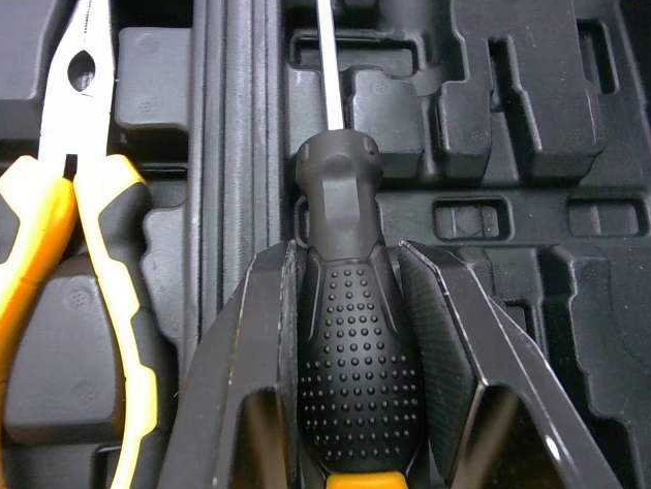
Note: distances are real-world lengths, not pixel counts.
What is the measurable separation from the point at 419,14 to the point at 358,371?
117mm

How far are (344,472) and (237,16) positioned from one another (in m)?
0.116

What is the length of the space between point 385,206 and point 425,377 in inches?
2.45

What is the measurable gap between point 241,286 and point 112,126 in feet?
0.241

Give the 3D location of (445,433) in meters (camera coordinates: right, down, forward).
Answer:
(0.019, 0.031, 0.065)

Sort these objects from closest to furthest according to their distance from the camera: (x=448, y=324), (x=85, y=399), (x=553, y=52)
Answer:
(x=448, y=324) < (x=85, y=399) < (x=553, y=52)

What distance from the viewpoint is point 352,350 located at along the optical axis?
76mm

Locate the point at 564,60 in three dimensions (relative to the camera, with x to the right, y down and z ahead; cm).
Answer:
(7.5, -5.8, 12.6)

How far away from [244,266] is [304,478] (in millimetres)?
50

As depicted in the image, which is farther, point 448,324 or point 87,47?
point 87,47

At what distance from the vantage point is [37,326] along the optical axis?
9.9 cm

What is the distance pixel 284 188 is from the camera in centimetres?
11.0

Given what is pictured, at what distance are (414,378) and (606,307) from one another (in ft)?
0.245

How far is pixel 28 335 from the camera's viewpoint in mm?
98

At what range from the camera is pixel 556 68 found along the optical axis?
125 mm

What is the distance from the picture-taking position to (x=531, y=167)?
0.405ft

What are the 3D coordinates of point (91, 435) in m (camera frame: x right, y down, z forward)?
(-0.057, 0.046, 0.098)

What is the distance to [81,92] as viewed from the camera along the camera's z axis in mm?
112

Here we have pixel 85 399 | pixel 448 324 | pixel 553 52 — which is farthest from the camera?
pixel 553 52

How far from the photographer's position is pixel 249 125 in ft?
0.357

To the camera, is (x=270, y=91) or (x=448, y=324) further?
(x=270, y=91)

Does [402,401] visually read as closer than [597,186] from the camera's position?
Yes

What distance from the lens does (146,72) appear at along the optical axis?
4.42 inches
